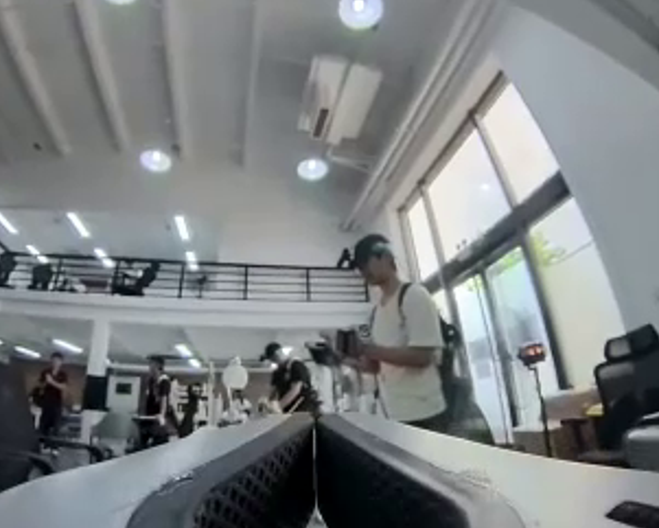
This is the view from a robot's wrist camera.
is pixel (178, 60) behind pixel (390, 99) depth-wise no
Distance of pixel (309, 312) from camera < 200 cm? no
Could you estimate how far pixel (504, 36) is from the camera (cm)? 296 cm, roughly.
